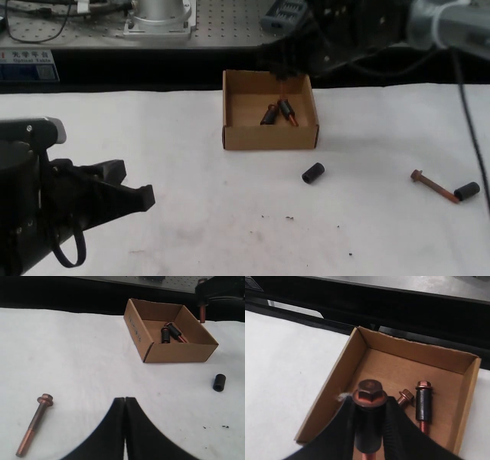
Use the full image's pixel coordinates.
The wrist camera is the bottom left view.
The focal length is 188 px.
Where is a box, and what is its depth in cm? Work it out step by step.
Pixel: (179, 352)
Edges: (128, 329), (216, 341)
Span in pixels = sqrt((216 - 128)**2 + (341 - 329)**2) = 89 px
Actual span ~ 18.4 cm
Distance from the camera = focal length * actual span / span in pixels = 188 * 18.4 / 89 = 38.9 cm
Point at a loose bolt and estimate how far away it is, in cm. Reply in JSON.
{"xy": [34, 425], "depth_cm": 22.7}
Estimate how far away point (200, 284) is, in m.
0.327
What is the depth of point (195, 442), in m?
0.271
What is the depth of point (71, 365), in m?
0.317
